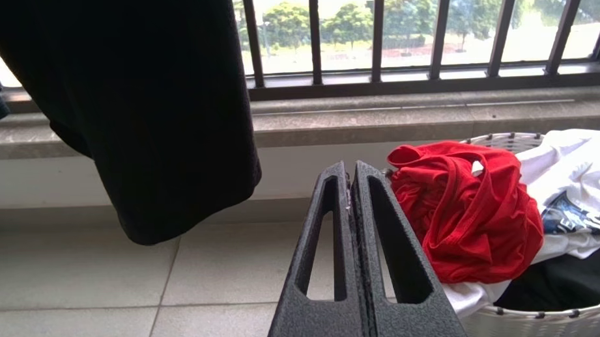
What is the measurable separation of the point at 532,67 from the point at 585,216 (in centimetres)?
48.0

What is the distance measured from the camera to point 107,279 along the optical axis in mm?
978

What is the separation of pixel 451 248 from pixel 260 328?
50.6cm

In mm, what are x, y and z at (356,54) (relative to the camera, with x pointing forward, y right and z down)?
(949, 123, -251)

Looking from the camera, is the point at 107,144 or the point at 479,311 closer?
the point at 107,144

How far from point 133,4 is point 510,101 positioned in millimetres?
884

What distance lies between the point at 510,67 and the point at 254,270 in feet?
2.40

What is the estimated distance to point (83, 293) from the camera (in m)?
0.95

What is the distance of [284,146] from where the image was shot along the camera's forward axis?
928 mm

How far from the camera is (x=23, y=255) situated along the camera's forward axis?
41.47 inches

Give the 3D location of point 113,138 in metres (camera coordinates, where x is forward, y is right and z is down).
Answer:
(0.311, -0.135, -0.022)

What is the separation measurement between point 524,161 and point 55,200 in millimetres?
1047

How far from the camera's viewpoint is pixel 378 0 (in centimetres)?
84.0

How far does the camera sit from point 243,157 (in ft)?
1.17

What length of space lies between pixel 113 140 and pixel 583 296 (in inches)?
21.60

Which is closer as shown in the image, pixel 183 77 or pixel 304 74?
pixel 183 77

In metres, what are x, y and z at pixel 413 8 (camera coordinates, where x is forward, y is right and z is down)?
(0.882, 0.232, -0.327)

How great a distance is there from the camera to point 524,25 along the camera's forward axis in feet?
2.96

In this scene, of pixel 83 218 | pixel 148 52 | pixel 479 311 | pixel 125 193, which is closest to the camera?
pixel 148 52

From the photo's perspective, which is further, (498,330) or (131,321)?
(131,321)

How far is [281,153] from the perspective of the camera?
94.7cm

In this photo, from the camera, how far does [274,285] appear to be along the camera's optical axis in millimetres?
941

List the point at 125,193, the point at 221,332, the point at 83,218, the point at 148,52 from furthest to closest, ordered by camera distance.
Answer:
the point at 83,218
the point at 221,332
the point at 125,193
the point at 148,52
